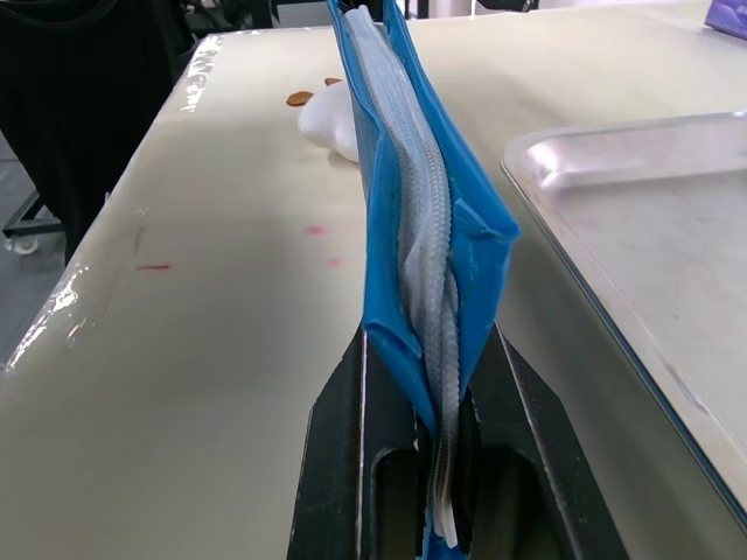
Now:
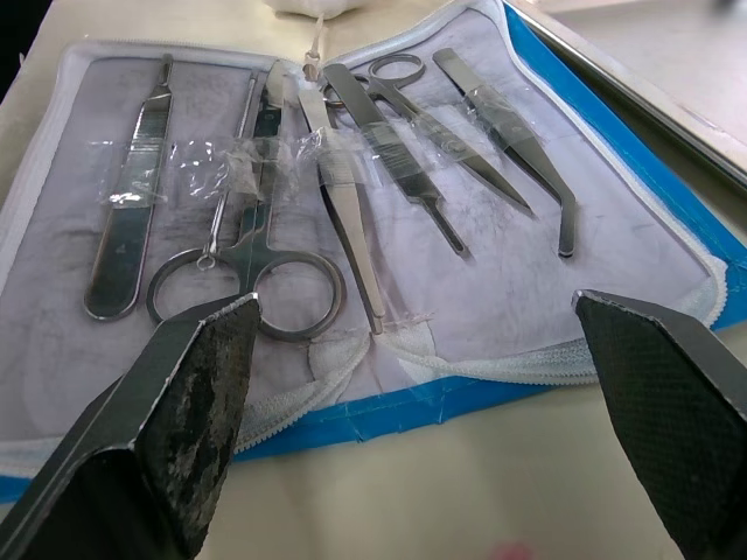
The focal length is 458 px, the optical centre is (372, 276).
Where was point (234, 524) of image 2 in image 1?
out of view
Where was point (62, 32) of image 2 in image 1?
[145, 193]
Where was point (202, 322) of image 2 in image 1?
on the gripper
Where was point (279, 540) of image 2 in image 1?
out of view
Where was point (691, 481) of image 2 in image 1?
on the gripper
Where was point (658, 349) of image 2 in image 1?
on the gripper
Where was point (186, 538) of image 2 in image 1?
on the gripper
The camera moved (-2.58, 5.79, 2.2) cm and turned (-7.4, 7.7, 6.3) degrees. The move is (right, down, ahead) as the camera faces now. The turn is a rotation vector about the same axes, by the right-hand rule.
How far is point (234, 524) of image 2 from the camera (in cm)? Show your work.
Same point in image 1: out of view, so can't triangulate
Depth by eye ~ 7.7 cm
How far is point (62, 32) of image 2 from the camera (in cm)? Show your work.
Same point in image 1: (145, 193)
Lens distortion: small
Corrected for the turn = (145, 193) rotated by (7.4, -7.7, -6.3) degrees = (41, 153)
Parallax in y = 153 - 32 = 121 px
Pixels from centre = 153 - 276 = -123 px
Depth = (focal length * move down - pixels from centre * move ahead) / parallax = (458 * 5.79 - (-123) * 2.2) / 121 = (2651.82 - (-270.6)) / 121 = 2922.42 / 121 = 24.2 cm
